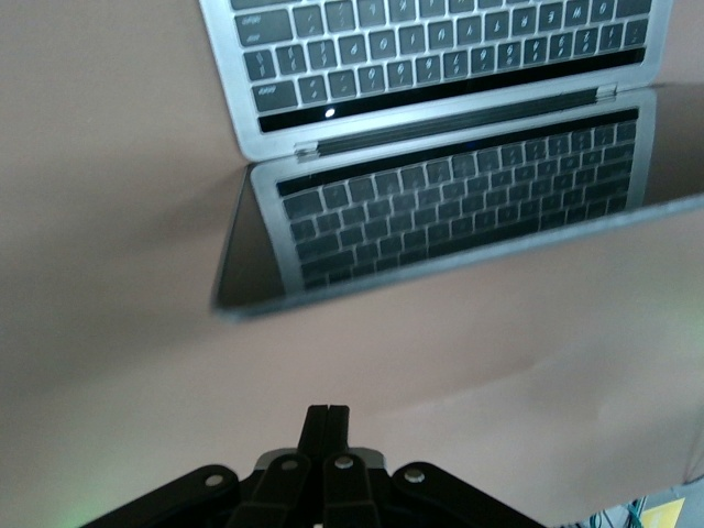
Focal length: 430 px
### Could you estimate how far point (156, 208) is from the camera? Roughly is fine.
It's roughly 28 cm from the lens.

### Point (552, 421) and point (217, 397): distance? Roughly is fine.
37 cm

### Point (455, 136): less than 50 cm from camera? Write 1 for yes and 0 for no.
1

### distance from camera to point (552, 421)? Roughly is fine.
About 48 cm.

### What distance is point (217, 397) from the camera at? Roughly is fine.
Roughly 37 cm from the viewpoint.

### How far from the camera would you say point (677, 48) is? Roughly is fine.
It's about 31 cm away.

